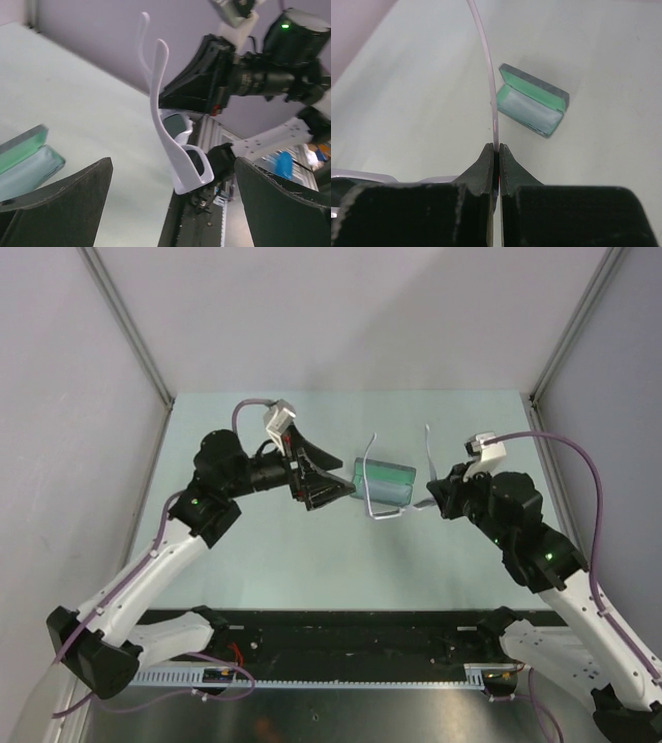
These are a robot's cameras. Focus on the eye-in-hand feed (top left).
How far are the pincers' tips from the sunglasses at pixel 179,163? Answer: approximately 61 mm
